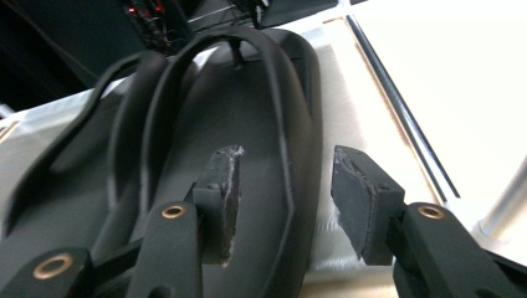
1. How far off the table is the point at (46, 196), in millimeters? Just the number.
32
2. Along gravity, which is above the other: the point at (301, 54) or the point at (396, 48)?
point at (301, 54)
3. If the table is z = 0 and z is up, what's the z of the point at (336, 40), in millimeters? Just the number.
0
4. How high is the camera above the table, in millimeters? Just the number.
139
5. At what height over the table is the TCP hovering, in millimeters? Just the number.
51
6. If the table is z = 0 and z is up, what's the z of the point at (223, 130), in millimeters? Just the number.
25
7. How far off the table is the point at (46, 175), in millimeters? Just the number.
34
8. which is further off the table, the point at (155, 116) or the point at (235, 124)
point at (155, 116)
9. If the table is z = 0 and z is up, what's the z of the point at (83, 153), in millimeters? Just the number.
30
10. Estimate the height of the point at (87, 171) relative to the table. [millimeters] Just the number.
31
